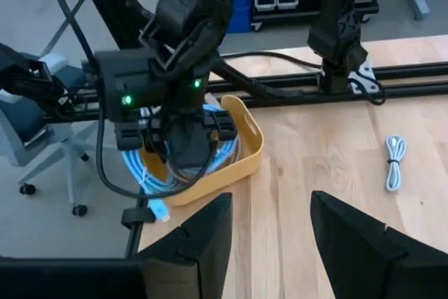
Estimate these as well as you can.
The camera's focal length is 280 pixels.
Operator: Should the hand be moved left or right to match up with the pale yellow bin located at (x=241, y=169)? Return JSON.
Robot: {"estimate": "left"}
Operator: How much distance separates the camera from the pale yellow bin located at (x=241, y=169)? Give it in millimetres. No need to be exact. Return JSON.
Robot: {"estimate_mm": 457}
